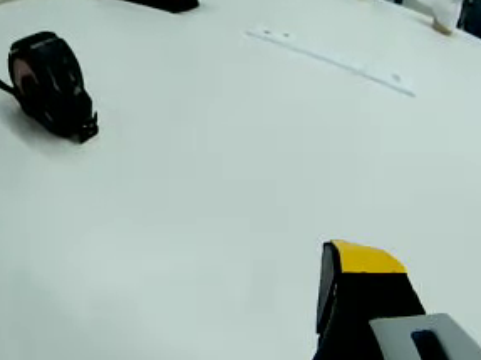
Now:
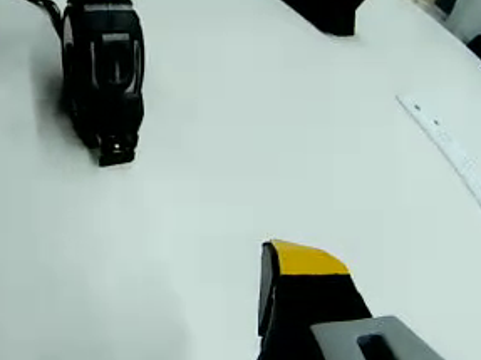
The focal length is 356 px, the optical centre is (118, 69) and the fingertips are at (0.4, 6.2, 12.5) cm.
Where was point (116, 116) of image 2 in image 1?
[74, 108]
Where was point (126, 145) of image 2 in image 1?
[89, 123]
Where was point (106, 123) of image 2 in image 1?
[71, 116]
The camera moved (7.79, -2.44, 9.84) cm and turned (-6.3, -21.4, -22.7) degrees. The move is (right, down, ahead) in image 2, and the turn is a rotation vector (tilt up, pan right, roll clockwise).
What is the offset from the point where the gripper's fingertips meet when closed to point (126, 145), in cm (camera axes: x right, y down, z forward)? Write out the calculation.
Same point in image 1: (89, 123)
Lens distortion: small
Corrected for the turn = (89, 123) rotated by (6.3, 21.4, 22.7) degrees = (210, 96)
Parallax in x = 210 - 126 = 84 px
Pixels from centre = 210 - 118 = 92 px
Depth = (focal length × move right - pixels from centre × move ahead) / parallax = (356 × 7.79 - 92 × 9.84) / 84 = (2773.24 - 905.28) / 84 = 1867.96 / 84 = 22.2 cm
Right of the camera = (x - centre x) × depth / focal length = (126 - 118) × 22.2 / 356 = 0.5 cm
Down from the camera = (y - centre y) × depth / focal length = (145 - 69) × 22.2 / 356 = 4.7 cm
From the fingertips = (right, down, depth) - fingertips = (0.5, 4.7, 22.2) - (0.4, 6.2, 12.5) = (0.1, -1.5, 9.7) cm
Would closing now pinch that exact spot? no
